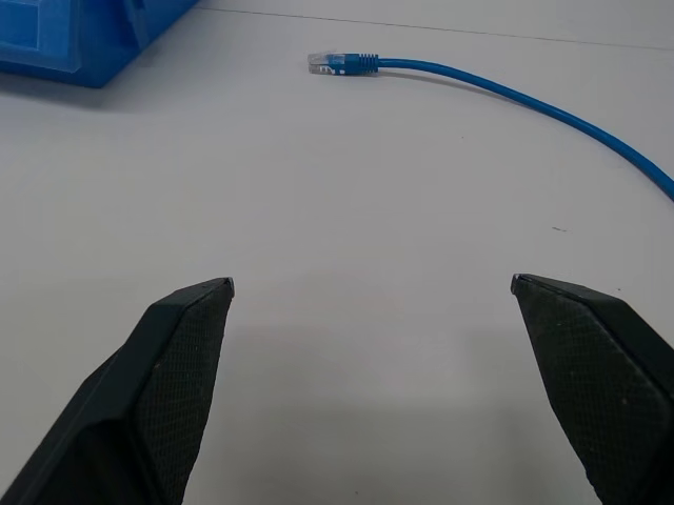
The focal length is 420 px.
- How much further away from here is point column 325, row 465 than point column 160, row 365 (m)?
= 0.038
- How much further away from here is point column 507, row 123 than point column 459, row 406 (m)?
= 0.109
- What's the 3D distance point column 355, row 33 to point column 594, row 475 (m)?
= 0.268
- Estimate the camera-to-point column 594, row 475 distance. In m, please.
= 0.071
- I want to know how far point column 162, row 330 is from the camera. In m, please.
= 0.069
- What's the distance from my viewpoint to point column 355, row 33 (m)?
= 0.266
